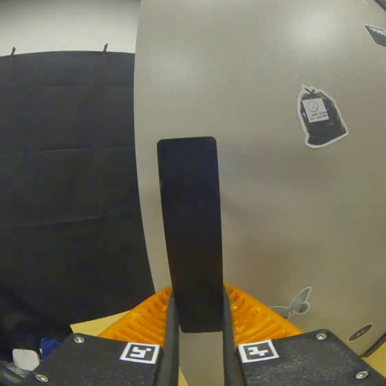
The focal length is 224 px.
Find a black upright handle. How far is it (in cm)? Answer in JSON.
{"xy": [189, 209], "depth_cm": 11.6}
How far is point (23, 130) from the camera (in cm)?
67.7
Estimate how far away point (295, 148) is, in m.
0.144
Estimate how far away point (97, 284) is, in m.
0.891
